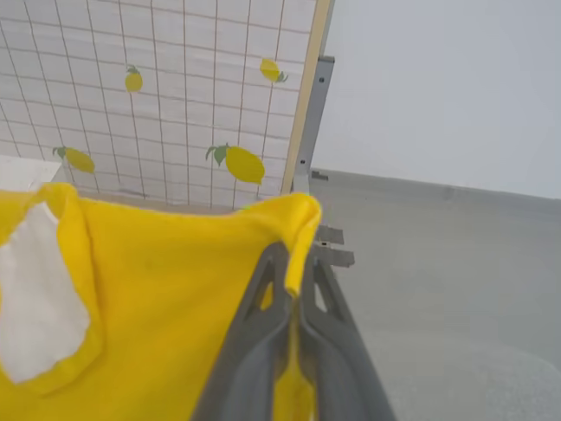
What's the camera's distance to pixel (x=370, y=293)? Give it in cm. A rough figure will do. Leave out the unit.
92
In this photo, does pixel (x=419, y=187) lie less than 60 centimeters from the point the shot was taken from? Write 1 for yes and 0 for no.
0
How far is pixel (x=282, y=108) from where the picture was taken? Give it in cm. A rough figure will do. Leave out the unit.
75
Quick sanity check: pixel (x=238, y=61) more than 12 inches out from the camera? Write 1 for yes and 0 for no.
1
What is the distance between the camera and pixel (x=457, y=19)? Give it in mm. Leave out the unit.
807
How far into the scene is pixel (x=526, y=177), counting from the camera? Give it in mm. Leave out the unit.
1074
